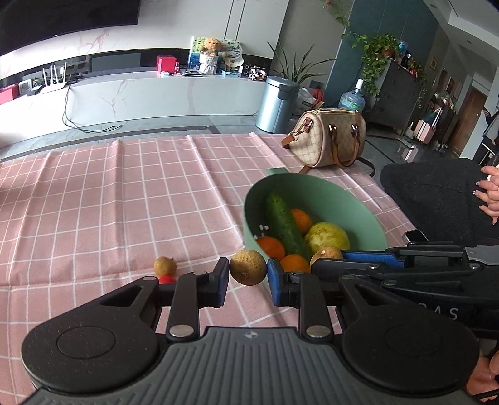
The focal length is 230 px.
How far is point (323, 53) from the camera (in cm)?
187.9
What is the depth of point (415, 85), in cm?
228.7
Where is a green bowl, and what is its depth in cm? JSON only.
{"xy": [321, 198], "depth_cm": 34.8}
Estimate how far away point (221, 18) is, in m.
1.322
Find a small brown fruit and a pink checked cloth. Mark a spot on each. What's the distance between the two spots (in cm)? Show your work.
Small brown fruit: pixel (248, 266), depth ≈ 14.2 cm
Pink checked cloth: pixel (87, 218), depth ≈ 28.1 cm
Difference in the image plane ≈ 23.9 cm
Depth difference = 28.1 - 14.2 = 13.9 cm
Straight-line distance = √(difference in the image plane² + depth difference²) = √(23.9² + 13.9²) = 27.6 cm
